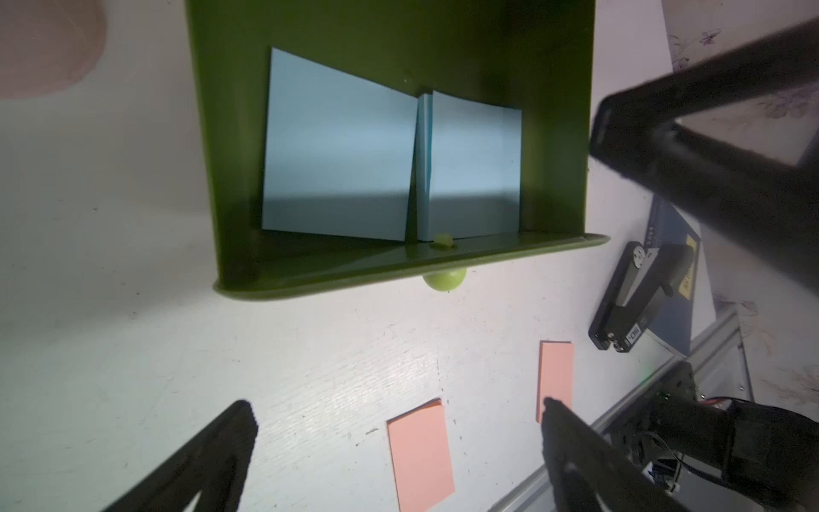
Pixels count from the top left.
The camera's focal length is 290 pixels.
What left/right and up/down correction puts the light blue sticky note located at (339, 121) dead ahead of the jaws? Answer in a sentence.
The lateral and vertical move bringing the gripper in line with the light blue sticky note located at (339, 121) is 0.03 metres to the left and 0.08 metres up.
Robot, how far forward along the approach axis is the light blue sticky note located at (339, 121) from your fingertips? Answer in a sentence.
Along the gripper's pointing direction, the light blue sticky note located at (339, 121) lies ahead of the fingertips by 0.10 metres.
